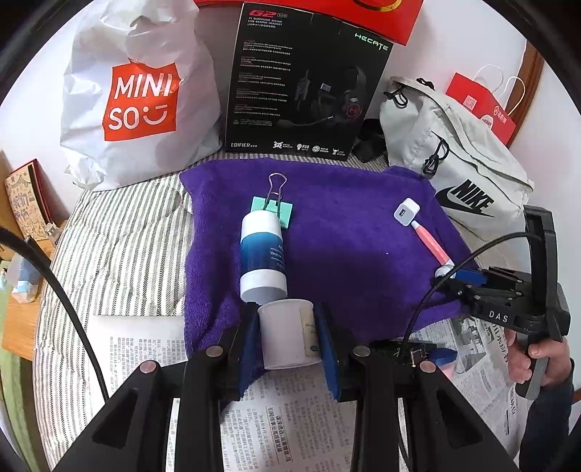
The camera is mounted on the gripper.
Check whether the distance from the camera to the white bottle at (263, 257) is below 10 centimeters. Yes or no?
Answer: no
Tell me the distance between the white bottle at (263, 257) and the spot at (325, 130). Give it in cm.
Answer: Approximately 25.0 centimeters.
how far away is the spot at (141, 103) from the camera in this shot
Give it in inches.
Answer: Estimated at 5.7 inches.
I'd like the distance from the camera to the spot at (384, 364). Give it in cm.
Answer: Somewhere near 6.9 centimeters.
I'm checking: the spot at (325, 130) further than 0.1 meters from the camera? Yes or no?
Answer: yes
